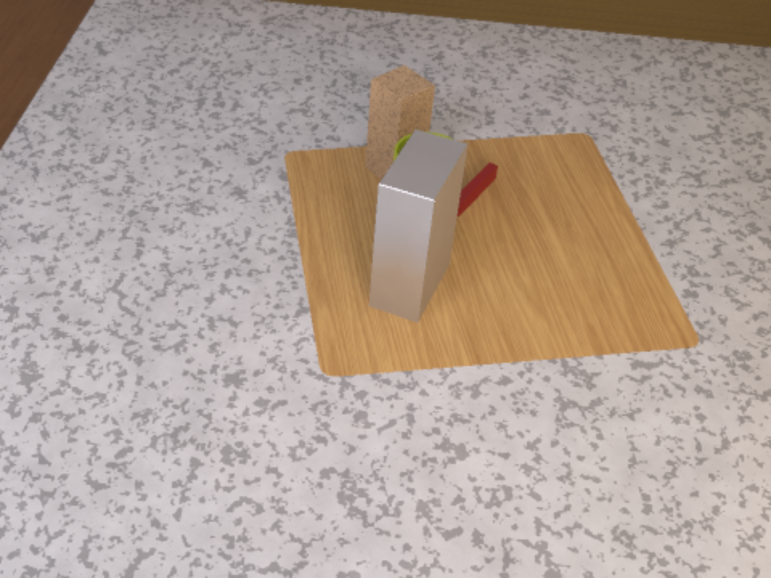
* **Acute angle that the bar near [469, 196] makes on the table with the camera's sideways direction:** 57 degrees
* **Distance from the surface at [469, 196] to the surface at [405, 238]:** 25.2 centimetres
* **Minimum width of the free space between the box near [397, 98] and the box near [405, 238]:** 12.3 centimetres
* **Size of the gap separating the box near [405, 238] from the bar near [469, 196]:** 9.4 centimetres
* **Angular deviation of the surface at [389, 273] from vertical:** 0 degrees
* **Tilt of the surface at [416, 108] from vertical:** 0 degrees
